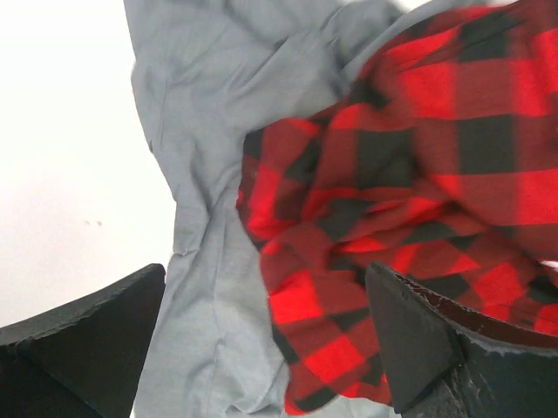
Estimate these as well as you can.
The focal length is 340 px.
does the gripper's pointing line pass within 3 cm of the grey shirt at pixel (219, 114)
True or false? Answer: false
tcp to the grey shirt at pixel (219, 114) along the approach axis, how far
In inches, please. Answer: 6.7 in
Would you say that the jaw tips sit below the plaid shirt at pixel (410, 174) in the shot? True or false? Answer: true
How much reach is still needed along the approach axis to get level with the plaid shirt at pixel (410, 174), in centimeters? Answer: 8.3 cm
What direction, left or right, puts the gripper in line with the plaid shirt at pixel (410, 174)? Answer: right
